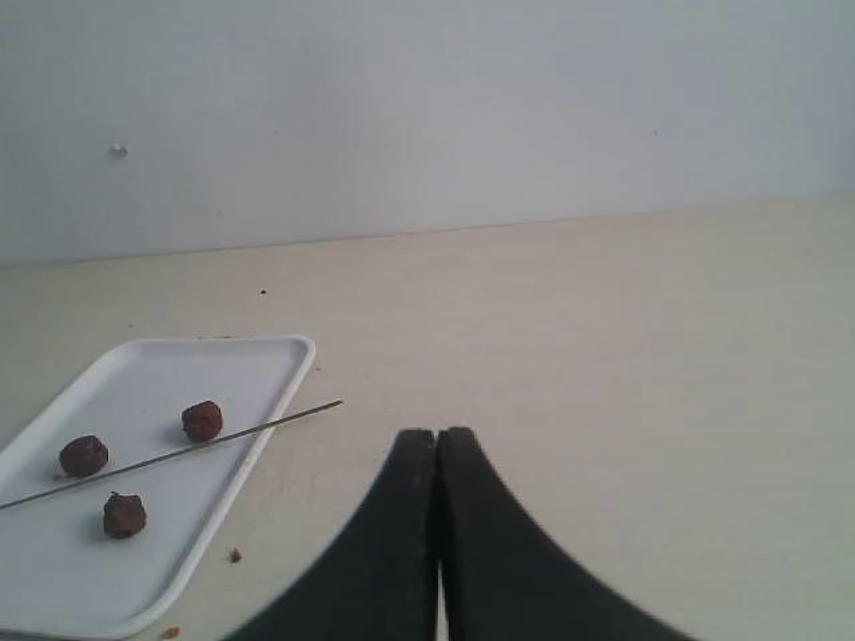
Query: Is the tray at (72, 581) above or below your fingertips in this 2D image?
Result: below
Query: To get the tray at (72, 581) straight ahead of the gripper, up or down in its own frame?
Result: down
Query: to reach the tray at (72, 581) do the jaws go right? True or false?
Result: false
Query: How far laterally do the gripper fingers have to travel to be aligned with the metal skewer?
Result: left by 67 millimetres
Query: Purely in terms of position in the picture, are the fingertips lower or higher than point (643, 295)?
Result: lower
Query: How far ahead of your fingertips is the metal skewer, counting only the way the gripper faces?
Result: around 308 millimetres
